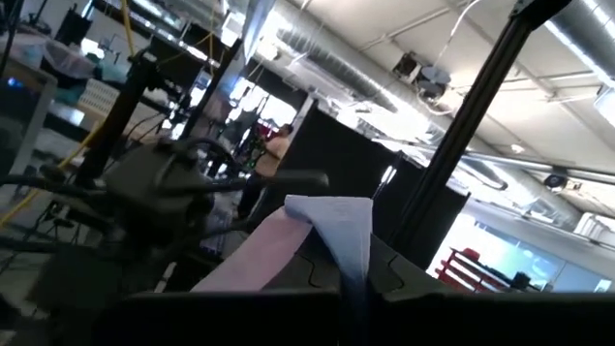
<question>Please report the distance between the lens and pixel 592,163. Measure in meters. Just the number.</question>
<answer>3.82</answer>
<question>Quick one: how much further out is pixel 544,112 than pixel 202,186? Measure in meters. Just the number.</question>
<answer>3.21</answer>
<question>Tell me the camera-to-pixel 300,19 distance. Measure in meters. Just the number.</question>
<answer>4.31</answer>
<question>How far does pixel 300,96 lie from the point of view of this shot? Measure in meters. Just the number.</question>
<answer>5.39</answer>
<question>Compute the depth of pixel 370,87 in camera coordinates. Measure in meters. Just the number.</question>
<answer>4.62</answer>
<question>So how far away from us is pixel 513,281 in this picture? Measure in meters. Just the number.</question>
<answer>3.07</answer>
